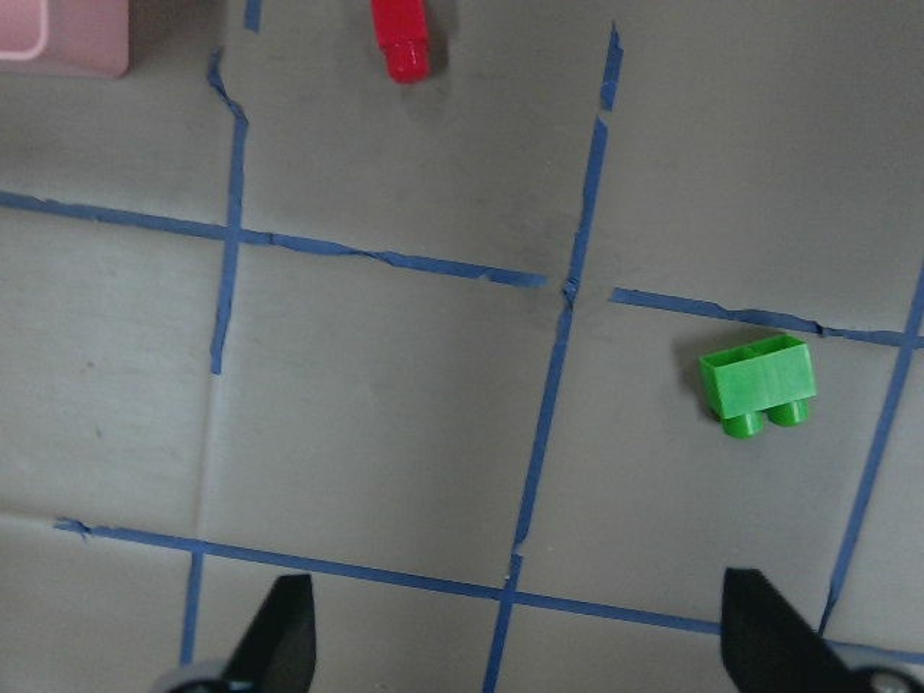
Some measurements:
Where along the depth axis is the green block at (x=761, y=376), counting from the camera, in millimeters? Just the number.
439
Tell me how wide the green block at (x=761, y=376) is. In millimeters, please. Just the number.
67
